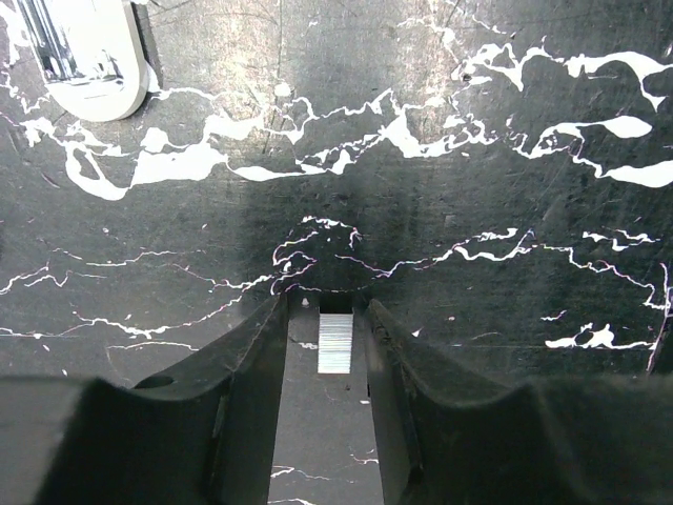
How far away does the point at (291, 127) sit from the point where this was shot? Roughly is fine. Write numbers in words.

thirteen centimetres

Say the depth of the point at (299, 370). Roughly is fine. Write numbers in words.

sixteen centimetres

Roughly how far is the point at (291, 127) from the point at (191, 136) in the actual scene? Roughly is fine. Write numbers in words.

three centimetres

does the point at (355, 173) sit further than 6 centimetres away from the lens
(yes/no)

yes

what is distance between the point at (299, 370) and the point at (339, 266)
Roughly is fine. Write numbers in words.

five centimetres

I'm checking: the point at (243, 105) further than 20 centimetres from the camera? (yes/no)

no

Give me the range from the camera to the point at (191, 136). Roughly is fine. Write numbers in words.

thirteen centimetres

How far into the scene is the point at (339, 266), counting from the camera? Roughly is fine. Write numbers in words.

fifteen centimetres

